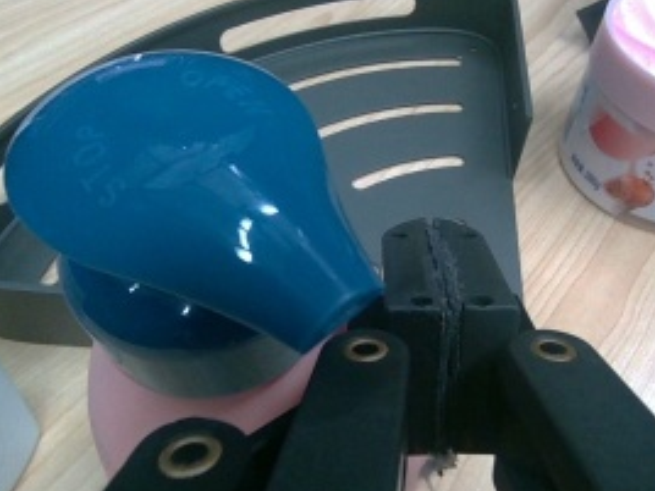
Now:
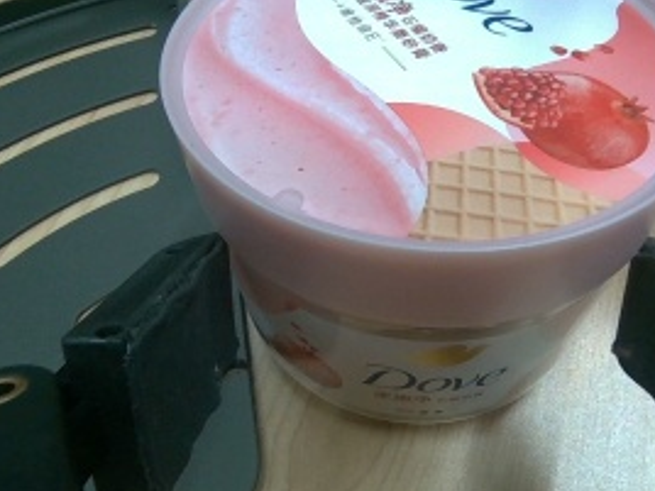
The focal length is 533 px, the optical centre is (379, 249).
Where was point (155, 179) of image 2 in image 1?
[458, 161]
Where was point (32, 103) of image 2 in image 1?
[374, 91]
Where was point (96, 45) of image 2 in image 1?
[416, 61]
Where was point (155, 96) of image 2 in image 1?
[457, 107]
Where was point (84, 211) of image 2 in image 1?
[409, 170]
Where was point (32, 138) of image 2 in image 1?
[373, 114]
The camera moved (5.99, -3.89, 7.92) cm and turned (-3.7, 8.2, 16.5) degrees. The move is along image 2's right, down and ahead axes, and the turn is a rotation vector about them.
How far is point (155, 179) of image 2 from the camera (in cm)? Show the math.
Match in image 1: (458, 161)
Lens distortion: small
Without the rotation = (458, 161) rotated by (3.7, -8.2, -16.5) degrees = (349, 118)
Disparity in x = 349 - 155 = 194 px
Pixels from centre = 349 - 379 = -30 px
Depth = (focal length * move right - pixels from centre * move ahead) / disparity = (533 * 5.99 - (-30) * 7.92) / 194 = (3192.67 - (-237.6)) / 194 = 3430.27 / 194 = 17.7 cm
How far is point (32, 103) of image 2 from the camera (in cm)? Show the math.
Match in image 1: (374, 91)
Lens distortion: small
Without the rotation = (374, 91) rotated by (3.7, -8.2, -16.5) degrees = (245, 69)
Disparity in x = 245 - 32 = 213 px
Pixels from centre = 245 - 379 = -134 px
Depth = (focal length * move right - pixels from centre * move ahead) / disparity = (533 * 5.99 - (-134) * 7.92) / 213 = (3192.67 - (-1061.28)) / 213 = 4253.95 / 213 = 20.0 cm
